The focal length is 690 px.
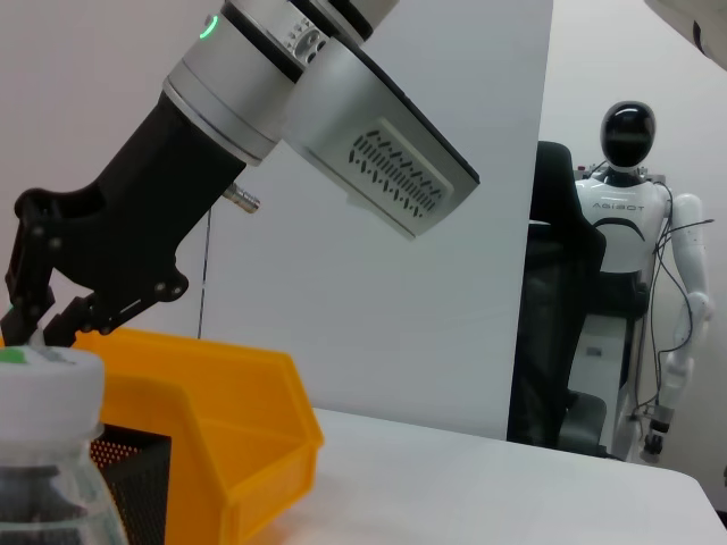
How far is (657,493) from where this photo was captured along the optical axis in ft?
2.130

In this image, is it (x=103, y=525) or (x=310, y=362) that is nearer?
(x=103, y=525)

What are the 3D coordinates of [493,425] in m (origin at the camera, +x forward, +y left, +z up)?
(0.806, -0.160, -0.174)

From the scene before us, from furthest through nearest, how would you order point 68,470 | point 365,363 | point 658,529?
point 365,363 → point 658,529 → point 68,470

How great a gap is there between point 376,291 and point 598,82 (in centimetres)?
197.0

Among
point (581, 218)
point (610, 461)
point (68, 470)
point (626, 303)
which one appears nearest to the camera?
point (68, 470)

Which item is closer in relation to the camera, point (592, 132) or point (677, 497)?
point (677, 497)

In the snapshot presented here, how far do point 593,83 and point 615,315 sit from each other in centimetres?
83.7

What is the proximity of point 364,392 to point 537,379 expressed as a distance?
74.9 cm

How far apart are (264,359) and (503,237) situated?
38.2 cm

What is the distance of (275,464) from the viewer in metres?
0.452

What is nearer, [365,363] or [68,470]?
[68,470]

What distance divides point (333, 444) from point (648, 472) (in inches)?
12.64

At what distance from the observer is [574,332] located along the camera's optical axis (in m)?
1.454

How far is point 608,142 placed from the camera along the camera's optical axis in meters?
2.063

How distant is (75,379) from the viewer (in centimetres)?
16.7

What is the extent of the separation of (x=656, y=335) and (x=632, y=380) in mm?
172

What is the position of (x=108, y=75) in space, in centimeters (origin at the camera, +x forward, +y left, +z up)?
(68.1, 24.1, 19.5)

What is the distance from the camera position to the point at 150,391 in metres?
0.400

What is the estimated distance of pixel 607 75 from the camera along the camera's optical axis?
246.4 cm

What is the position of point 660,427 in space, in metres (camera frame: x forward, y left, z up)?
(2.091, -0.912, -0.456)

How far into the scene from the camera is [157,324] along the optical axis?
2.627 ft

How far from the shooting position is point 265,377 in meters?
0.515
